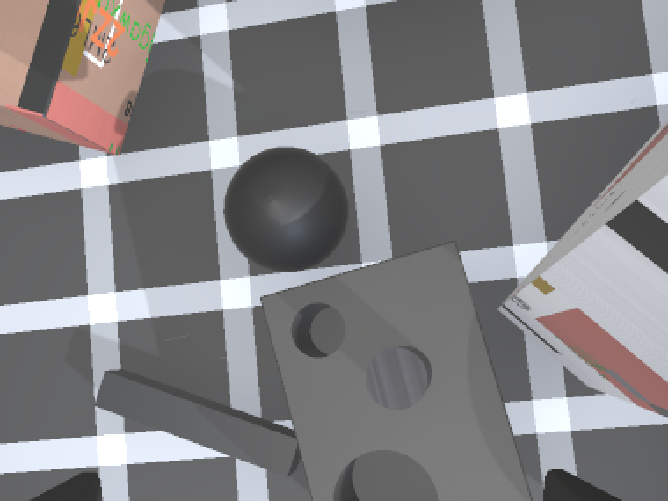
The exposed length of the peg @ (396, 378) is 0.029 metres.
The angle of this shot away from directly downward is 12 degrees.
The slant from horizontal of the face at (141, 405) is 0 degrees.
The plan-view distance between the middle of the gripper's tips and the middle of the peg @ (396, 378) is 0.019 metres.
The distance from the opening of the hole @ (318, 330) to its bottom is 0.027 metres.
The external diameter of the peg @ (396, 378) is 0.015 metres.
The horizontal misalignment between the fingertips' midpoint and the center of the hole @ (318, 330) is 0.034 metres.
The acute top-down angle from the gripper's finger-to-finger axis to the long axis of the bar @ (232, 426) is 18 degrees.
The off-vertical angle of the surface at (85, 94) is 0 degrees.
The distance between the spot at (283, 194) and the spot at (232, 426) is 0.084 metres.
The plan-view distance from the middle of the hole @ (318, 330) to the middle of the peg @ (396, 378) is 0.028 metres.
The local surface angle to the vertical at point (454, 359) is 90 degrees.
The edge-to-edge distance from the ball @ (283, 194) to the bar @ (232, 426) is 0.053 metres.
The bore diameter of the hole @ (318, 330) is 0.016 metres.
